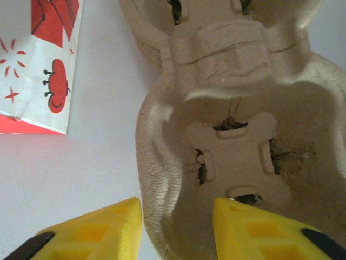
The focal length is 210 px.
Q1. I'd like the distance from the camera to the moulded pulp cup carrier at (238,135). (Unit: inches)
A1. The camera is 5.3 inches from the moulded pulp cup carrier at (238,135).

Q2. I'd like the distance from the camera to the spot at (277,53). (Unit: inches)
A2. The camera is 4.1 inches from the spot at (277,53).

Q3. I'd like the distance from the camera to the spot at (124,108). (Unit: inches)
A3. The camera is 7.0 inches from the spot at (124,108).

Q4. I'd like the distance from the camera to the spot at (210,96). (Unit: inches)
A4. The camera is 4.4 inches from the spot at (210,96).

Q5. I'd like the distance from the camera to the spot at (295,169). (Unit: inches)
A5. The camera is 4.7 inches from the spot at (295,169).

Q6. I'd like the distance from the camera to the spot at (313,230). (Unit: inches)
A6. The camera is 2.5 inches from the spot at (313,230).

